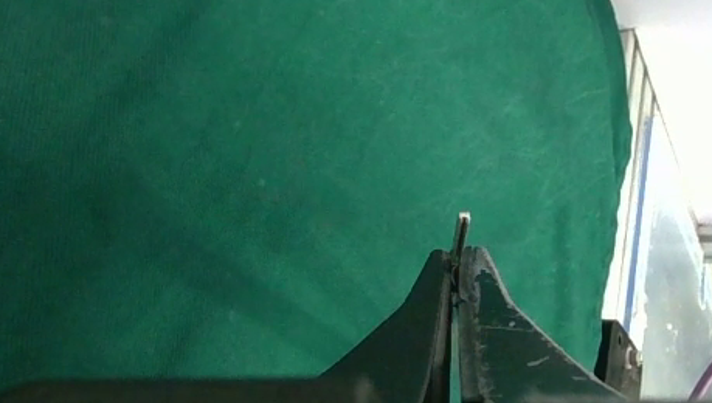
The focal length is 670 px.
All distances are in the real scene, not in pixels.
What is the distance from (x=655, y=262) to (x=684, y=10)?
183 mm

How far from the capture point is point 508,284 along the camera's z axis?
0.888 ft

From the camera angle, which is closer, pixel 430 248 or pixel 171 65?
pixel 171 65

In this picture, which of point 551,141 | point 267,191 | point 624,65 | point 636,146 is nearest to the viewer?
point 267,191

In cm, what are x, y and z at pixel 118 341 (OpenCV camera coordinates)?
(-4.3, 2.6, 13.4)

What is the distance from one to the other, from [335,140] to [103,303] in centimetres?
7.7

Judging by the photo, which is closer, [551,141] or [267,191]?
[267,191]

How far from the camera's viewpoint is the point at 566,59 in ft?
1.100

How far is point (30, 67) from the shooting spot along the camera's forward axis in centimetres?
12.2

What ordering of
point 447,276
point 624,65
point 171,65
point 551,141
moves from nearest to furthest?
point 447,276 → point 171,65 → point 551,141 → point 624,65

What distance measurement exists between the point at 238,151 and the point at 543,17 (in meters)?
0.209

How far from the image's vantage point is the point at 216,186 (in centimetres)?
15.3

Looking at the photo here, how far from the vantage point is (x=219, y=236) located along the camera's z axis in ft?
0.502

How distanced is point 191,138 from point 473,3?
0.485 feet

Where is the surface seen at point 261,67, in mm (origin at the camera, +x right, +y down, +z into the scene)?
(-22, -32, 165)

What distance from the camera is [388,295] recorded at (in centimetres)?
20.4

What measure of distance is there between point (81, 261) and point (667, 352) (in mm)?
482

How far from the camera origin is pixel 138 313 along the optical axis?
5.40 inches

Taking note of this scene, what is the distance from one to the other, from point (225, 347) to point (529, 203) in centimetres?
17.6

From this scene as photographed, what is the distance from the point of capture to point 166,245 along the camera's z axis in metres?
0.142

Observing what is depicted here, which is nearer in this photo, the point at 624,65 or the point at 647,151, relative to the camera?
the point at 624,65

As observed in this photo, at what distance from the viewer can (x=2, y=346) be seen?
118mm

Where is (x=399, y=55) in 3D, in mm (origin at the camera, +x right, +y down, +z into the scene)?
(14, -47, 212)
